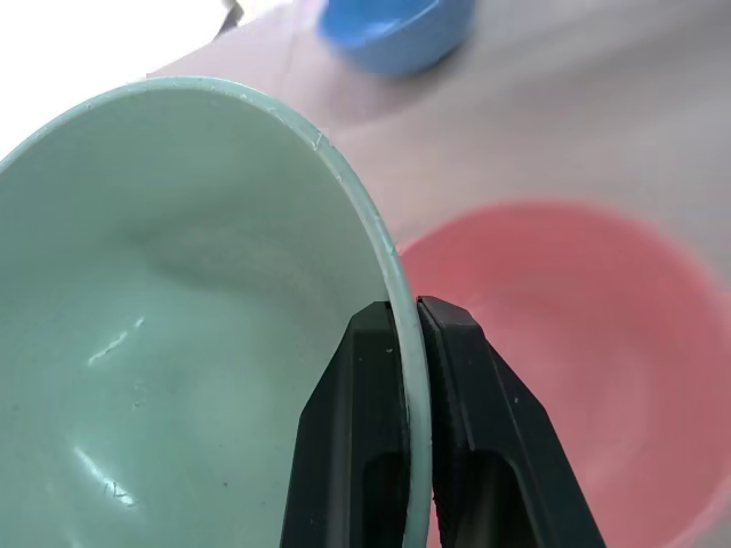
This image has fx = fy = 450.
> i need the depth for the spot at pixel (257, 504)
12.1 centimeters
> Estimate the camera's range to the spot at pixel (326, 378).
6.8 centimeters
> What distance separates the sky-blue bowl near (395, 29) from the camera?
32.5 centimeters
